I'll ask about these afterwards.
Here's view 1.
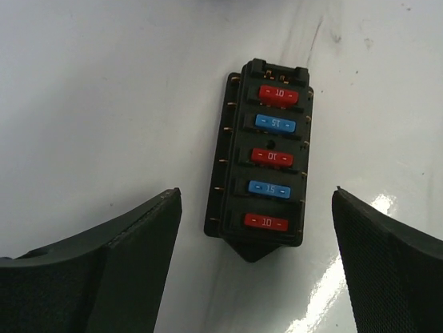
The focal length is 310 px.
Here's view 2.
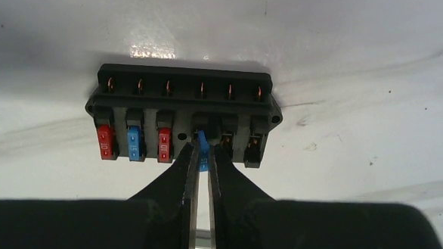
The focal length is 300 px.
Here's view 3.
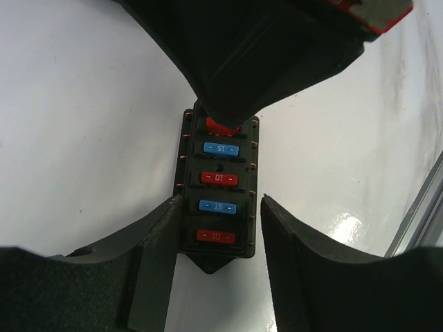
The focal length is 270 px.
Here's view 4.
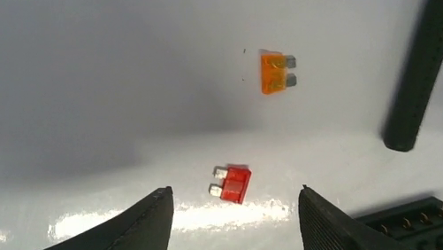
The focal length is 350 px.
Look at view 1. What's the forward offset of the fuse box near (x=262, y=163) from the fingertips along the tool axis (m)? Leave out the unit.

0.010

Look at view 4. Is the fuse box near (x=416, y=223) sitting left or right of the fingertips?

right

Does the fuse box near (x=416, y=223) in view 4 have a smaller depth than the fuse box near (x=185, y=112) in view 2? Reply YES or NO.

NO.

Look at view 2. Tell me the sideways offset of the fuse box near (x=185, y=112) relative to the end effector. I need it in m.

left by 0.006

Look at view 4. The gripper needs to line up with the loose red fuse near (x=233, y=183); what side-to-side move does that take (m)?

right by 0.006

